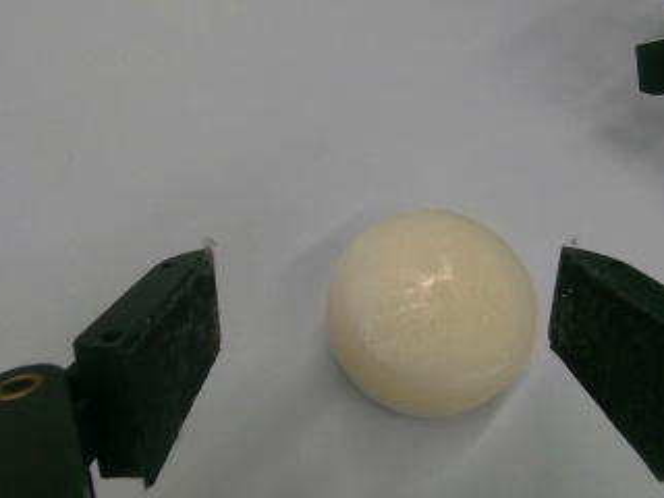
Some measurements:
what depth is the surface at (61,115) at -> 22.0 centimetres
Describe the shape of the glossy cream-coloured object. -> It is rounded, with a nearly circular outline.
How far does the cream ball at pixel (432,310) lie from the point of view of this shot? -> 13.3 centimetres
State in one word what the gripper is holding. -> Nothing
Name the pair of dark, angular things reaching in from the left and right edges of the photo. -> Gripper fingers
